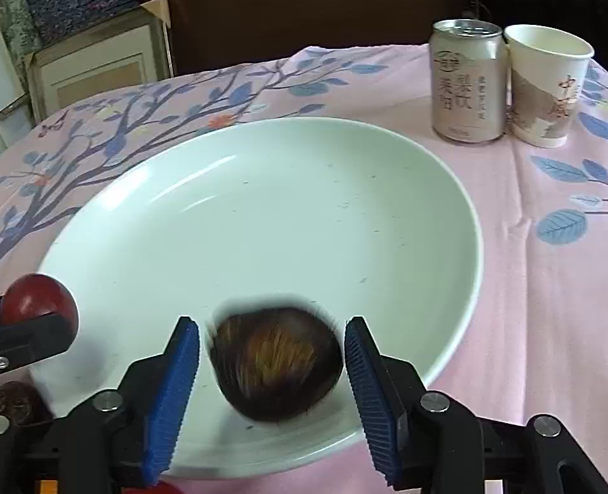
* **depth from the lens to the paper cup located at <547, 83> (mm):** 226
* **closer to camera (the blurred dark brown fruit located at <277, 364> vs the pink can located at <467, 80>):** blurred dark brown fruit
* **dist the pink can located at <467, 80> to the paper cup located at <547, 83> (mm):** 62
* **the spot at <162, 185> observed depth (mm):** 283
